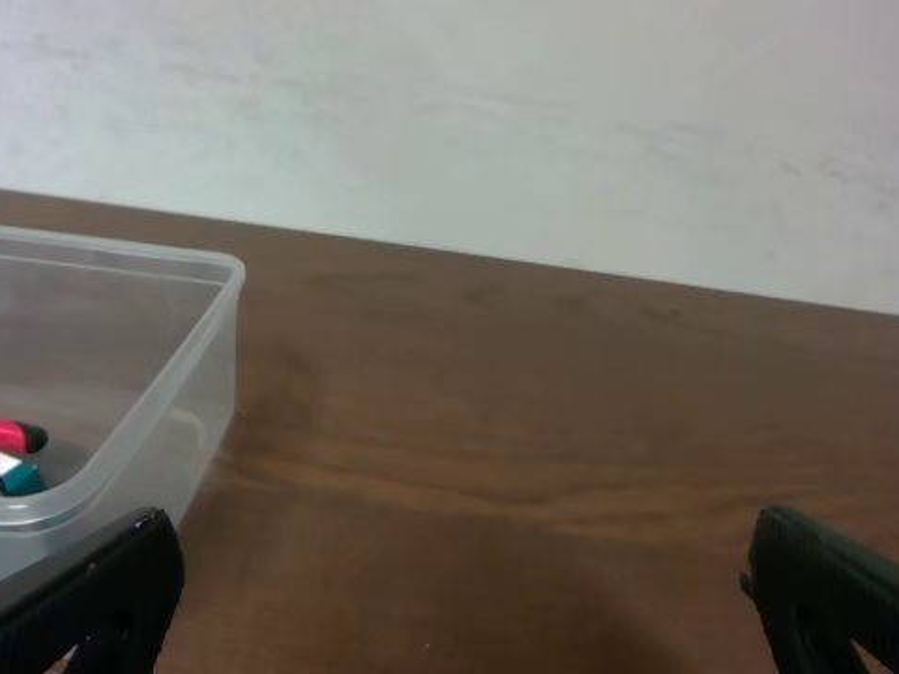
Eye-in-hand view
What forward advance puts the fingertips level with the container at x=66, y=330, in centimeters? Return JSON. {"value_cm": 24.5}
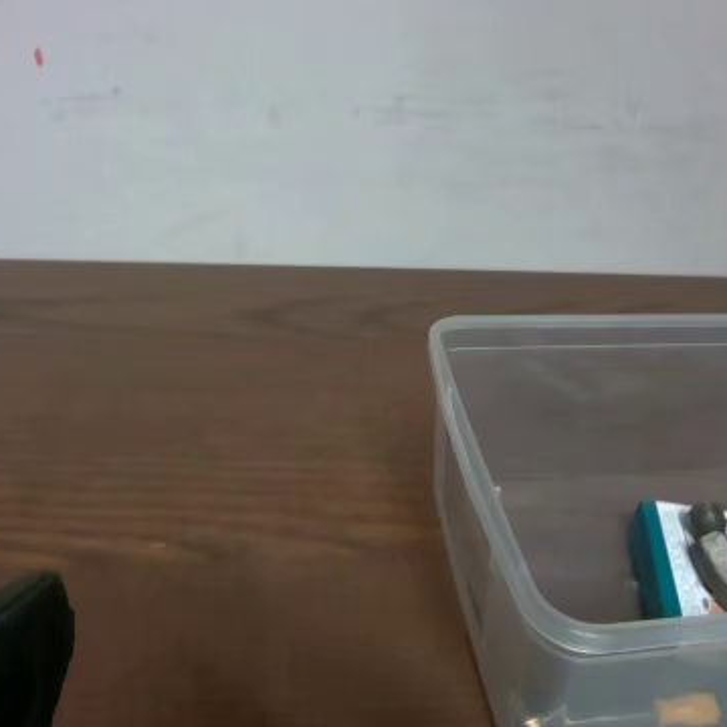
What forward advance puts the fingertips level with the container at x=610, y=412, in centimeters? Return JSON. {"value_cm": 25.1}
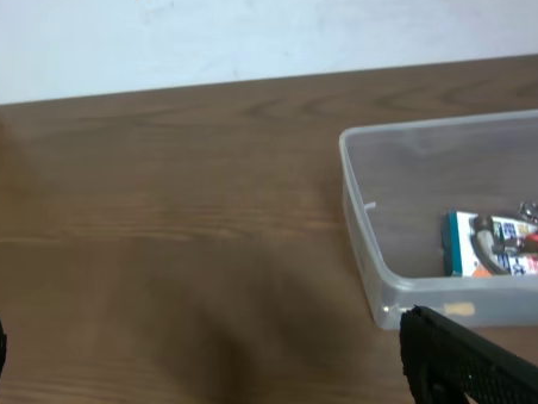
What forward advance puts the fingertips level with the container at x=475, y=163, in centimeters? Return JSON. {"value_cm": 32.3}
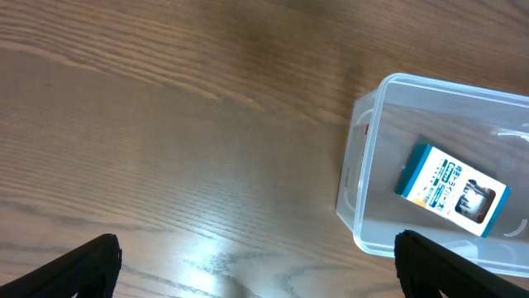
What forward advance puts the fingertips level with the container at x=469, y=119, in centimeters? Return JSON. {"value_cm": 28.8}
